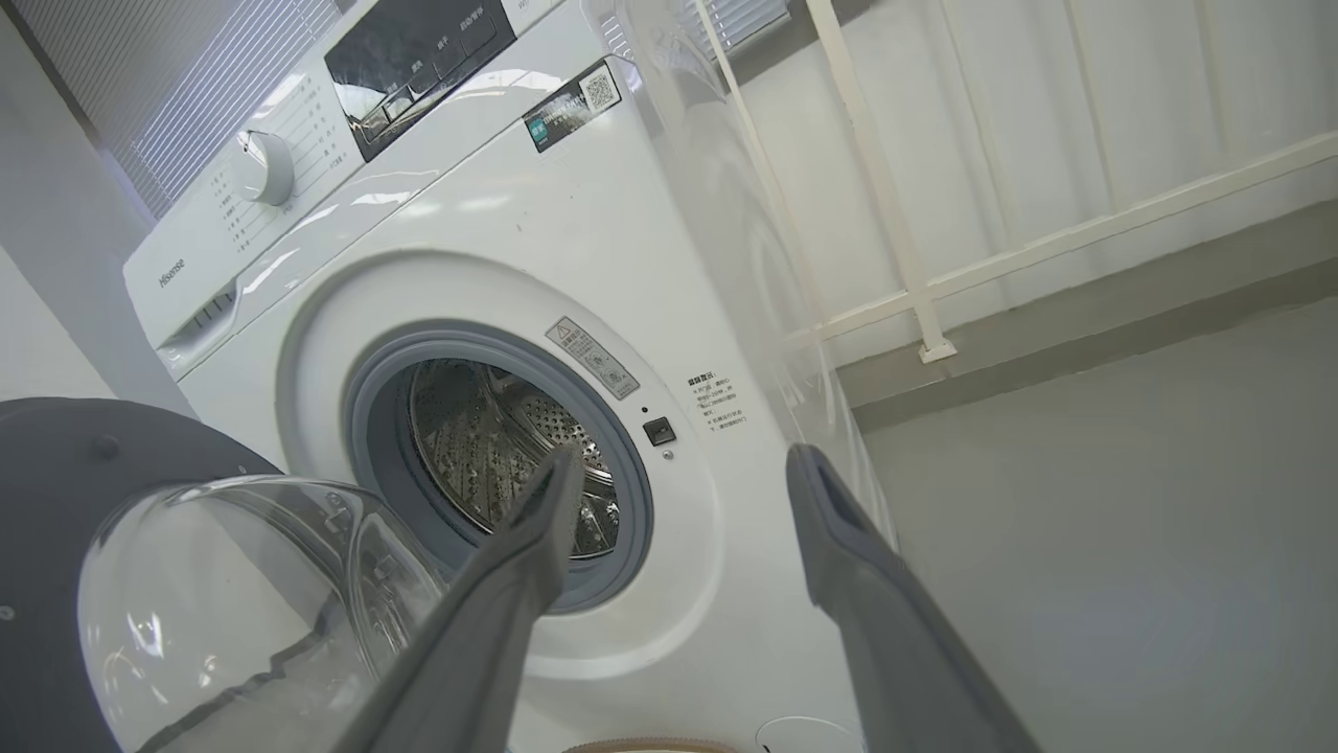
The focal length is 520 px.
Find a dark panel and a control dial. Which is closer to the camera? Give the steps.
Dark panel: at (418, 47), depth ≈ 33.9 cm
Control dial: at (263, 168), depth ≈ 38.8 cm
Depths: 33.9 < 38.8
Closer: dark panel
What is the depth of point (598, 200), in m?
0.333
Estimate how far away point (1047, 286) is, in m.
1.058
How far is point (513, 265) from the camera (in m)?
0.367
